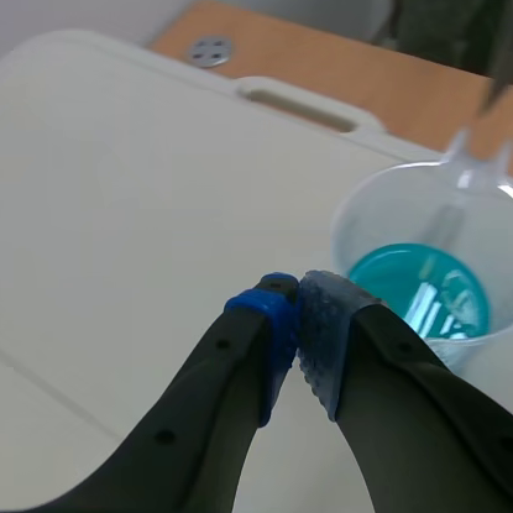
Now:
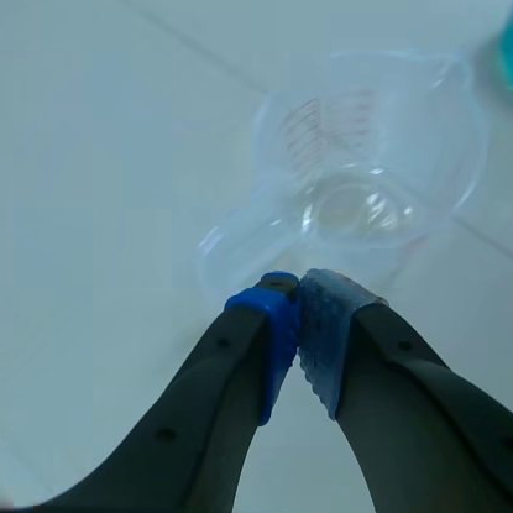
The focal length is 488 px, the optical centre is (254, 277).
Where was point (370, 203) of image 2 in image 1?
out of view
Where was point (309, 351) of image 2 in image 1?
on the gripper
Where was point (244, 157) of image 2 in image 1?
hidden
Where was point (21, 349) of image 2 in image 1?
out of view
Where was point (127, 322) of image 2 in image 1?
out of view
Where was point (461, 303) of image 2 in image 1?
out of view
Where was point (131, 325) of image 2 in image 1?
out of view
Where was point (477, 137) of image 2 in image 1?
hidden
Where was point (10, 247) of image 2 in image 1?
out of view
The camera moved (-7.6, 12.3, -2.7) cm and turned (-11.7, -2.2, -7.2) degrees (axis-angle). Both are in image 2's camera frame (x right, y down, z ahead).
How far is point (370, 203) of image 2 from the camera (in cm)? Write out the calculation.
Same point in image 1: out of view, so can't triangulate
Depth ≈ 28.1 cm
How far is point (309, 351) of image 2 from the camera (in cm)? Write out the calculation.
Same point in image 1: it moves with the camera, so can't triangulate
Depth ≈ 12.4 cm
